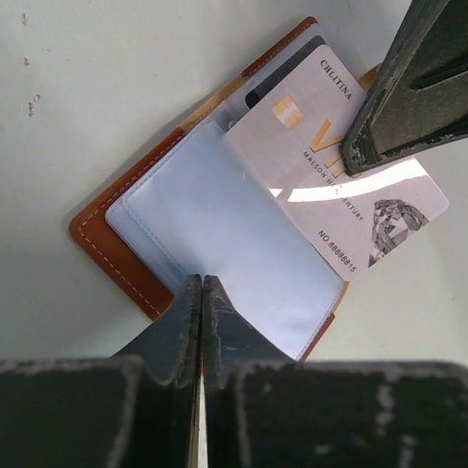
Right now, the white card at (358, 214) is 8 centimetres from the gripper tips.
